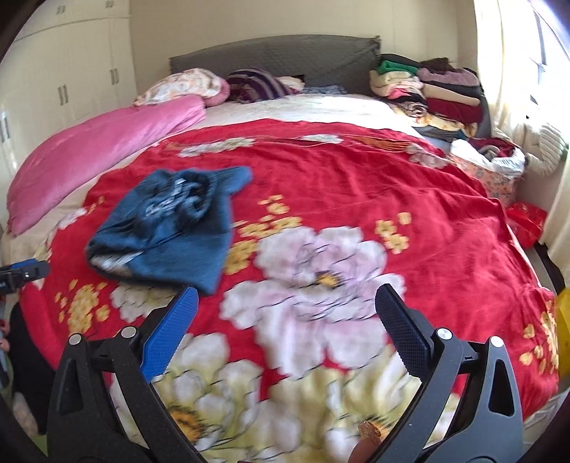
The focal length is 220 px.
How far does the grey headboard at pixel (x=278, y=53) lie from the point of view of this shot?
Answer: 155.3 centimeters
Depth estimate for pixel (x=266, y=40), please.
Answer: 149.2 centimeters
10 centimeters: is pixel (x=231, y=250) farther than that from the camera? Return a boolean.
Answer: true
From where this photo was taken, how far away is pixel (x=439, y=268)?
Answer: 19.0 centimeters
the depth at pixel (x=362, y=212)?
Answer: 25.8 centimeters
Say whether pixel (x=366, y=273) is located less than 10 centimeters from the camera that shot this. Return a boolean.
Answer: false
